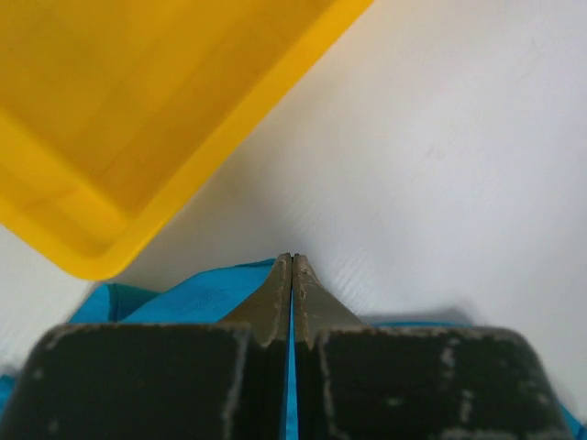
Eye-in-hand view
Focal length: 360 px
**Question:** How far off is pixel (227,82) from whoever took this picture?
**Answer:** 20.8 centimetres.

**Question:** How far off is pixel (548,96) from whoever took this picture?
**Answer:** 24.1 centimetres.

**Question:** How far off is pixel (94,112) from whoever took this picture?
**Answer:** 20.3 centimetres.

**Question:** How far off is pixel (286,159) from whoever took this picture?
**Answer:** 22.5 centimetres.

